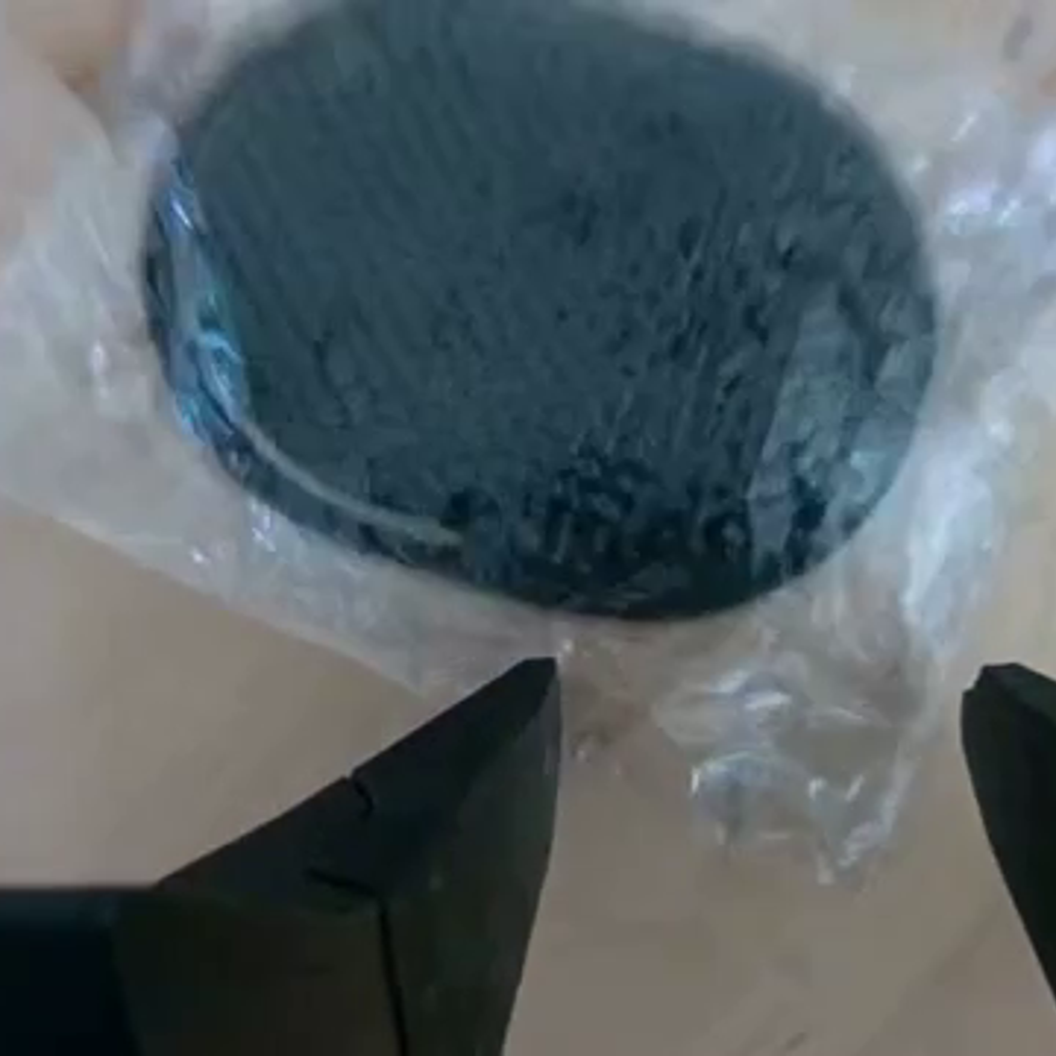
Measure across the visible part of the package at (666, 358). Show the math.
True size: about 12.6 cm
Edge pixels: (111, 103), (1006, 514)
Size in pixels = sqrt((1006 - 111)^2 + (514 - 103)^2) = 985 px
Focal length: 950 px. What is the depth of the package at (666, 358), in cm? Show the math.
Distance from the camera = focal length * true size / size in pixels = 950 * 12.6 / 985 = 12.2 cm
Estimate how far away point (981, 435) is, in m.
0.122
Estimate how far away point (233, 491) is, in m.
0.115
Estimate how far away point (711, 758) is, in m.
0.116
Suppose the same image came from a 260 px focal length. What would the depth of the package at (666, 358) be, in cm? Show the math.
Distance from the camera = focal length * true size / size in pixels = 260 * 12.6 / 985 = 3.3 cm
